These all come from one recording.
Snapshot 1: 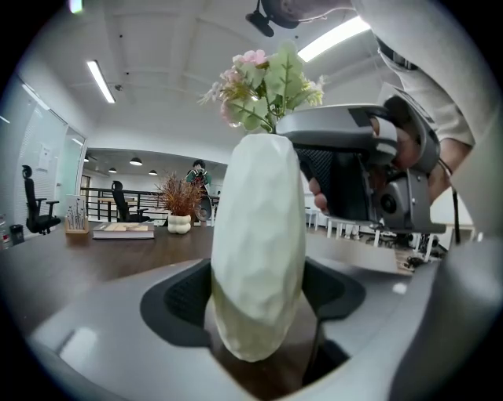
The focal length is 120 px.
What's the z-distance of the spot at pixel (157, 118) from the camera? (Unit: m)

2.515

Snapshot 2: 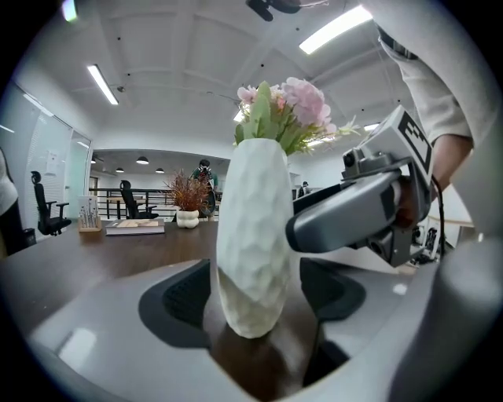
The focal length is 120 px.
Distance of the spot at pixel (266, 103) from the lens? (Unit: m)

0.085

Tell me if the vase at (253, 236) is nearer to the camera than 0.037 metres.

no

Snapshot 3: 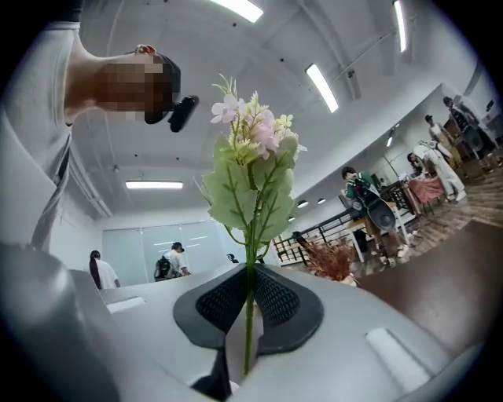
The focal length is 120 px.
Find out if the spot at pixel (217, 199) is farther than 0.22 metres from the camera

no

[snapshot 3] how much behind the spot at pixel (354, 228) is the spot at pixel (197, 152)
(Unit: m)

1.004

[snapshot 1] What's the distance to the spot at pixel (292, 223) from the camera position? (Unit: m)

0.077

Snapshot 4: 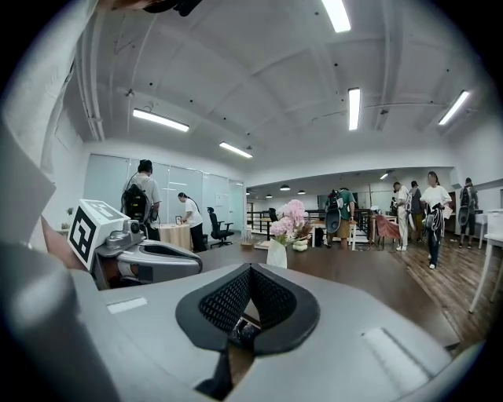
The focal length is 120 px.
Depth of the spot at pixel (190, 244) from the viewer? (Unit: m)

2.510

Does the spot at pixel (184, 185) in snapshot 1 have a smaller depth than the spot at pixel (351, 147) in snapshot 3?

yes

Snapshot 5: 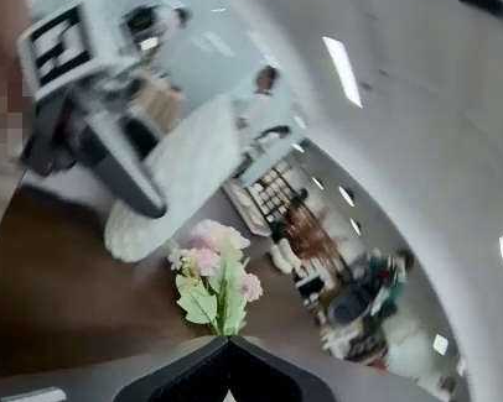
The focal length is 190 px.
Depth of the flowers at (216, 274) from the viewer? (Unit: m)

0.227

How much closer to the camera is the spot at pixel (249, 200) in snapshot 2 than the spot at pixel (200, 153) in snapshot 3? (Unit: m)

2.840

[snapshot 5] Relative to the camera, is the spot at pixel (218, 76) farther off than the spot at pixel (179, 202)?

yes

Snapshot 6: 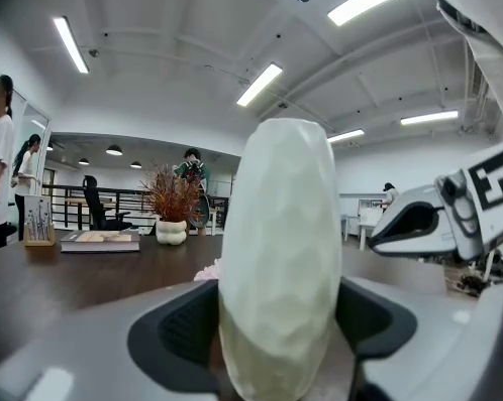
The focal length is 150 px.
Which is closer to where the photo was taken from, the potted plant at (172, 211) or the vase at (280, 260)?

vase

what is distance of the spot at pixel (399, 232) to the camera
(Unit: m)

0.142

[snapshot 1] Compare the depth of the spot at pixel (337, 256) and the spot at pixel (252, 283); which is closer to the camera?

spot at pixel (252, 283)

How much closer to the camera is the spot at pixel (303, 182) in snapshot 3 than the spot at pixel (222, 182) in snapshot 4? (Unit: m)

0.804

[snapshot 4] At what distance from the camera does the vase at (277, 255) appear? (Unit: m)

0.365

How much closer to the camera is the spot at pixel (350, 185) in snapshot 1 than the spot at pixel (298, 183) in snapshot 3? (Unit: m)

3.702

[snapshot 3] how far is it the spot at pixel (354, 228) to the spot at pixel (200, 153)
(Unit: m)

3.966

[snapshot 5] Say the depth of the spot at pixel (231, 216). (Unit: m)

0.586

